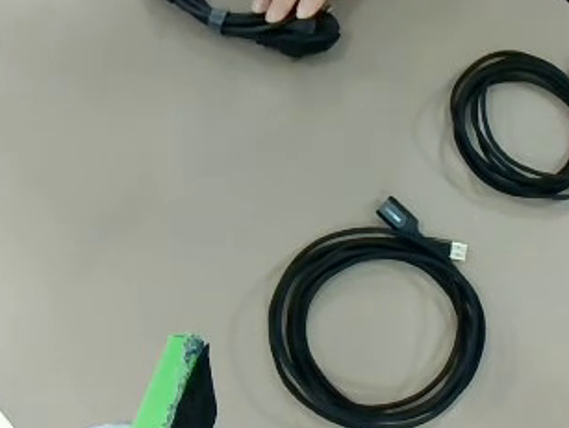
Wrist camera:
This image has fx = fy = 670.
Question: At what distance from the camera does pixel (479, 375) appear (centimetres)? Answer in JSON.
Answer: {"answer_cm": 47.8}

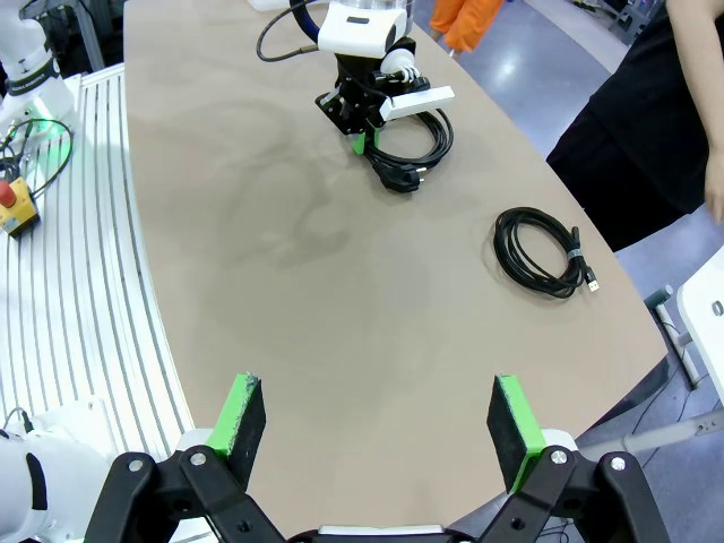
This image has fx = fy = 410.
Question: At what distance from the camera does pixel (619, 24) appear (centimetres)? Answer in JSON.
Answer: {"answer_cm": 344.9}

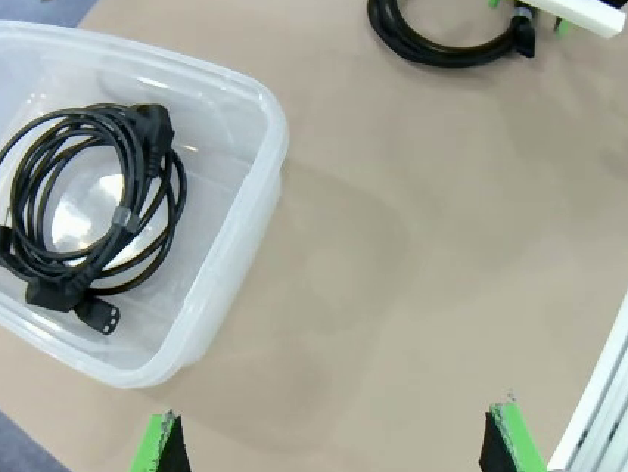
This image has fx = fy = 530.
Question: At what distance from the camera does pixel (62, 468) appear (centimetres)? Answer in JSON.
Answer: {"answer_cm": 125.2}

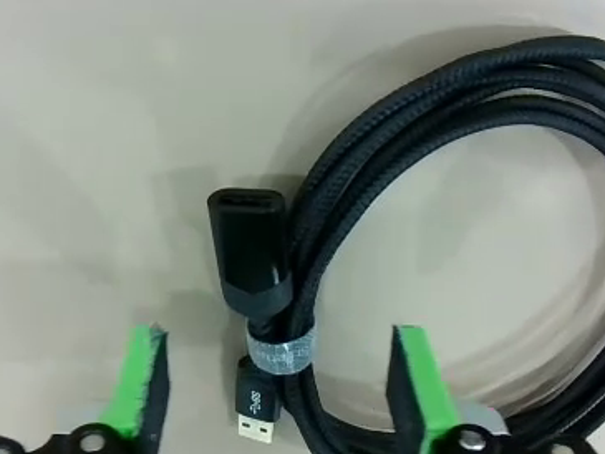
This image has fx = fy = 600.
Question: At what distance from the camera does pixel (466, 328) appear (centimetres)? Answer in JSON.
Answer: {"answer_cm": 18.8}

